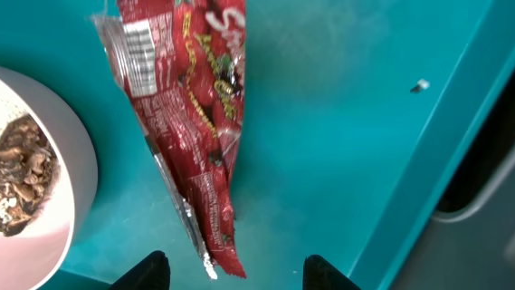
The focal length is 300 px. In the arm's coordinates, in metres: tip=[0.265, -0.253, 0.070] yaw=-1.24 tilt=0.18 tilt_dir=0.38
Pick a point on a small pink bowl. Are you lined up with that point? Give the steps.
Small pink bowl: pixel (2, 266)
Spot straight below the gripper: (236, 213)
Error right in the image ≈ -0.124 m
Error up in the image ≈ -0.038 m
Image right, in the arm's axes = (cos(yaw), sin(yaw)) = (cos(-1.24), sin(-1.24)) = (0.325, -0.946)
Image up, in the arm's axes = (-sin(yaw), cos(yaw)) = (0.946, 0.325)
Move = error right × image right + error up × image up = -0.124 × (0.325, -0.946) + (-0.038) × (0.946, 0.325) = (-0.076, 0.105) m
Target = tip + move = (0.265, -0.253) + (-0.076, 0.105) = (0.189, -0.148) m
Length of the move = √((-0.076)² + 0.105²) = 0.130 m
Lined up (within 0.02 m)? 0.130 ≥ 0.02, so no
